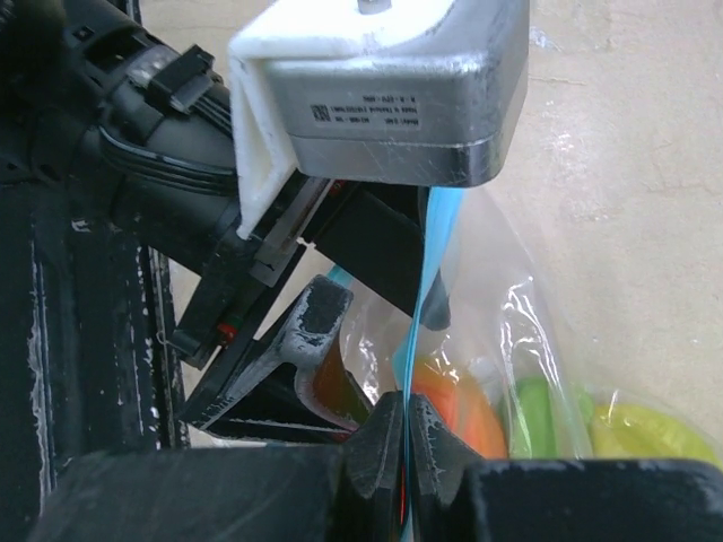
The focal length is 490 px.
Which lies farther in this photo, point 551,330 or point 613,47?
point 613,47

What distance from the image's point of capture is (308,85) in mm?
90

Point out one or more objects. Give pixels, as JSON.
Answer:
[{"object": "strip", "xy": [434, 260]}]

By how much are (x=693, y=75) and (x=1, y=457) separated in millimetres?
467

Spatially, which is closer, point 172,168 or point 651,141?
point 172,168

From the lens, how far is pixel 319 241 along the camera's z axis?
17.4cm

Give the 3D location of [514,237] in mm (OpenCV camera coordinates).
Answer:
(91, -20, 284)

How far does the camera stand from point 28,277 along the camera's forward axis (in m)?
0.310

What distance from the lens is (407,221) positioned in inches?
6.64

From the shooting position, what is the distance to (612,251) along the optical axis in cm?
27.6

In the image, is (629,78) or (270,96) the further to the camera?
(629,78)

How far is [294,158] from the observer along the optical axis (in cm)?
10.7

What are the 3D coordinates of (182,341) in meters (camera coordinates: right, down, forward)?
(-0.061, 0.024, 0.174)

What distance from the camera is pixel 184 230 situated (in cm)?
14.9

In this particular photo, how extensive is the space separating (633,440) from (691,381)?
69 millimetres

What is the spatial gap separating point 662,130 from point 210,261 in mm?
281

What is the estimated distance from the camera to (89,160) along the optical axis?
14.4 cm

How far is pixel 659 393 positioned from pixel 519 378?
83mm
